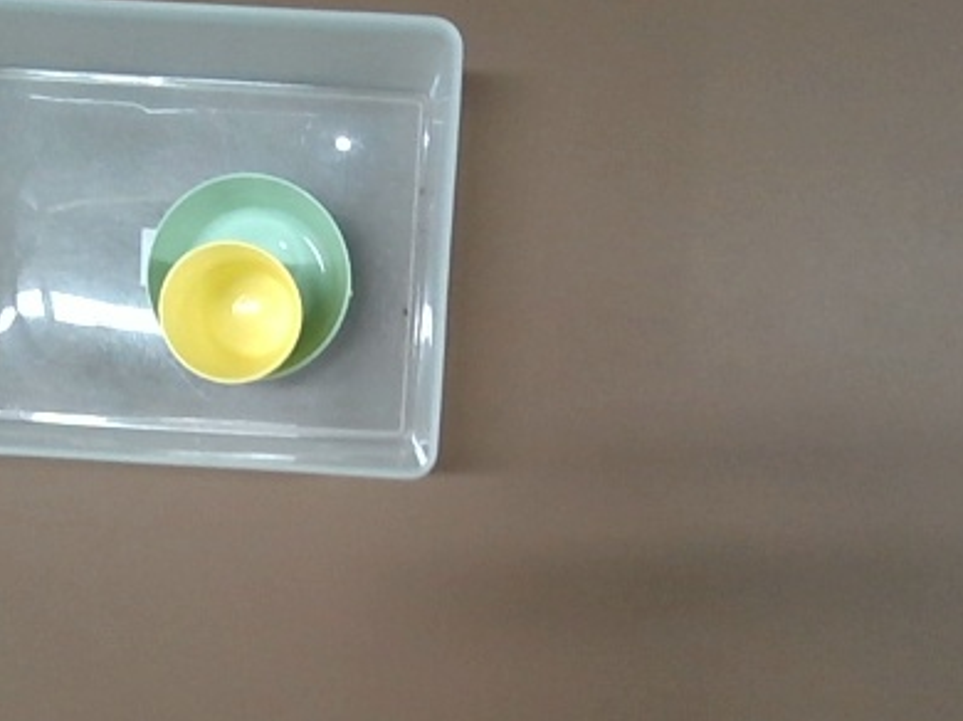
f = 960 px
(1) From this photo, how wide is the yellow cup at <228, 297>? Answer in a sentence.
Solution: Width-wise, the yellow cup at <228, 297> comes in at 0.075 m.
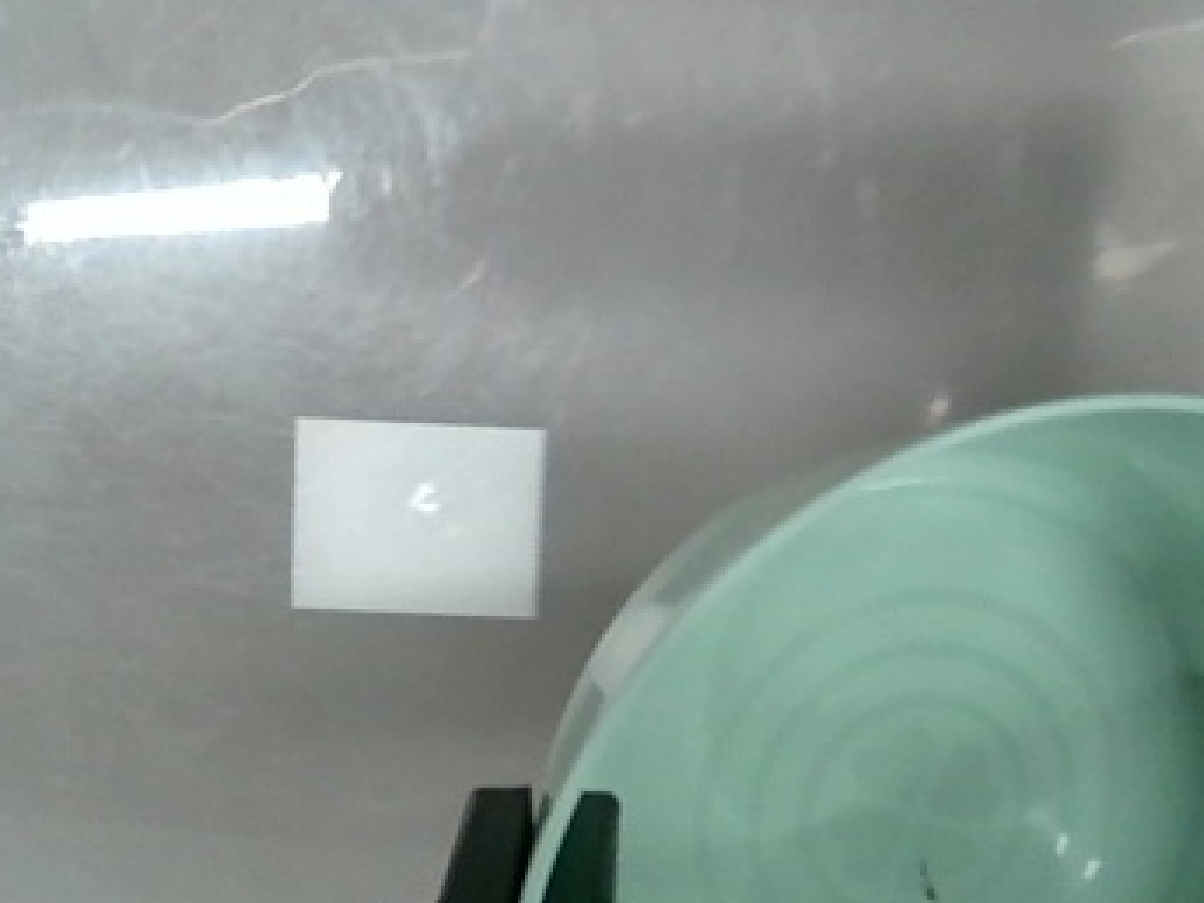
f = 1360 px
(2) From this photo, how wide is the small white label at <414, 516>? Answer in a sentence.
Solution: Width-wise, the small white label at <414, 516> comes in at 0.044 m.
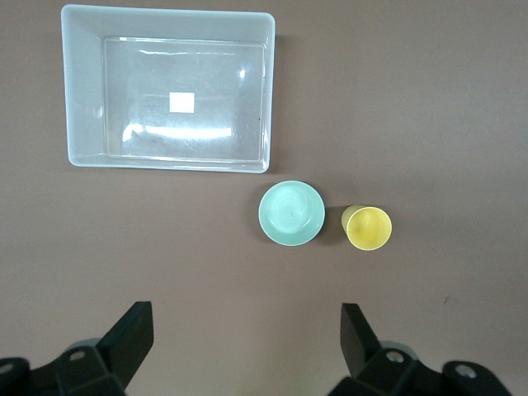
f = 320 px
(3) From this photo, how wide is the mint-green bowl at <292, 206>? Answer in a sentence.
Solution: Width-wise, the mint-green bowl at <292, 206> comes in at 0.122 m.
